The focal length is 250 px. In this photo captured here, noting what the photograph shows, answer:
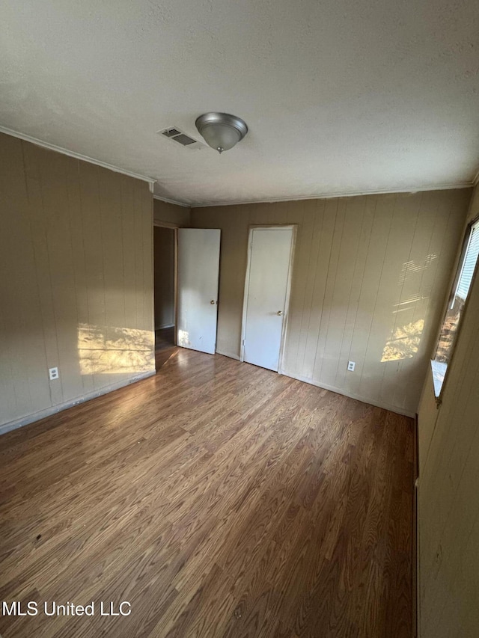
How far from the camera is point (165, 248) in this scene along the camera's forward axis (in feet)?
17.3

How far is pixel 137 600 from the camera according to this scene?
3.83ft

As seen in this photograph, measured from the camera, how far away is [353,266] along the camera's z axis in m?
2.87

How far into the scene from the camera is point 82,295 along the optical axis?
8.06 ft

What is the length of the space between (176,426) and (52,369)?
127 centimetres

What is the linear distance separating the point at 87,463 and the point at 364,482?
2.09 m

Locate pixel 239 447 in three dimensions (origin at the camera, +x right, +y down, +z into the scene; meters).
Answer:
(0.00, 1.10, 2.15)

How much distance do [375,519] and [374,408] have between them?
4.77 ft

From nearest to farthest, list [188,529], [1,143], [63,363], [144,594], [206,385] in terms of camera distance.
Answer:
1. [144,594]
2. [188,529]
3. [1,143]
4. [63,363]
5. [206,385]

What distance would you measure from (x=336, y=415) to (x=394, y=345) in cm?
98

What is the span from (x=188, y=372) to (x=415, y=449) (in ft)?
8.64

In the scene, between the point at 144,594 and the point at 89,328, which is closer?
the point at 144,594

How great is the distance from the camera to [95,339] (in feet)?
8.65

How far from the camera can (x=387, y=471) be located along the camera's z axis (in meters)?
1.99

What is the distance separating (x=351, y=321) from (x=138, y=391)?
2631mm

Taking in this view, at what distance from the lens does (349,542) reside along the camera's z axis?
4.81 feet

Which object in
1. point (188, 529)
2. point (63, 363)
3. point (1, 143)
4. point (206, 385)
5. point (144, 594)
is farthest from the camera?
point (206, 385)

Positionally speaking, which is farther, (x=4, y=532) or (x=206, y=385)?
(x=206, y=385)

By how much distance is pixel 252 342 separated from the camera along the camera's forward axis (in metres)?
3.84

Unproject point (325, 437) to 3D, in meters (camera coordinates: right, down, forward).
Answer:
(0.81, 1.11, 2.35)

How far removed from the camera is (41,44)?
1.01m

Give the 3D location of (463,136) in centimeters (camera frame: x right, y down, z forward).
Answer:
(130, -106, 146)
